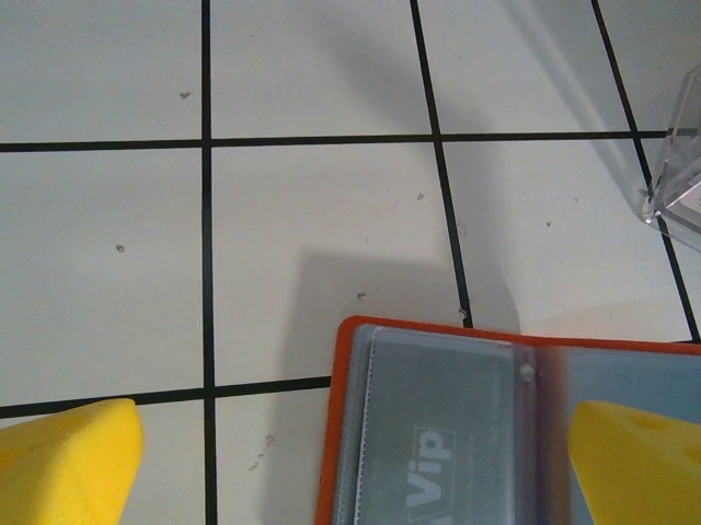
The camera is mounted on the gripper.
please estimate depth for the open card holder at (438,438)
5.9 inches

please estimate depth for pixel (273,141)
7.2 inches

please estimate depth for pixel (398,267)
6.9 inches

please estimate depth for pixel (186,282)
6.4 inches

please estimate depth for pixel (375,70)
7.8 inches

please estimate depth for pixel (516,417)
6.1 inches

